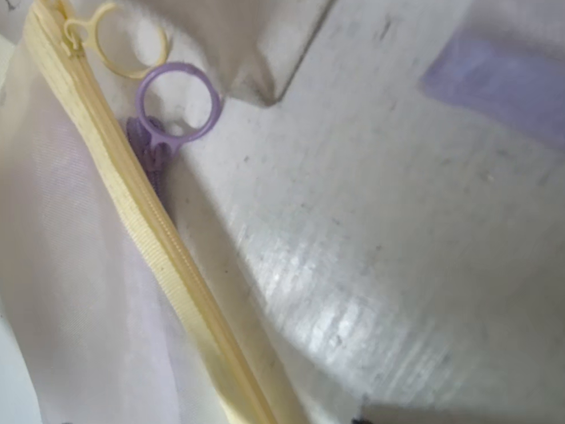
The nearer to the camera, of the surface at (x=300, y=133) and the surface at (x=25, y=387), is the surface at (x=300, y=133).
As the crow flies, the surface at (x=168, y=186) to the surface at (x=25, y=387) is 180 mm.
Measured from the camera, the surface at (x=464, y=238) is 89 mm away.
